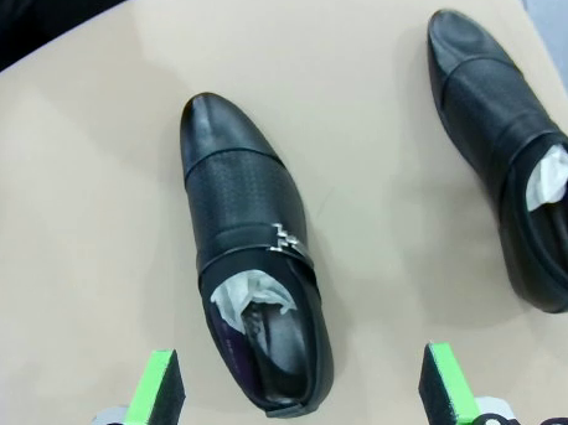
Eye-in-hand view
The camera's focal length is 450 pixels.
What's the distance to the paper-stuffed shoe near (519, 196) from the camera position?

28.1 centimetres

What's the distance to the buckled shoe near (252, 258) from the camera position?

29.5 centimetres

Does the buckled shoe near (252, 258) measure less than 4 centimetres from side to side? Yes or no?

no

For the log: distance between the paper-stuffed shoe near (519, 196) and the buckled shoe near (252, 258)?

18.6 centimetres

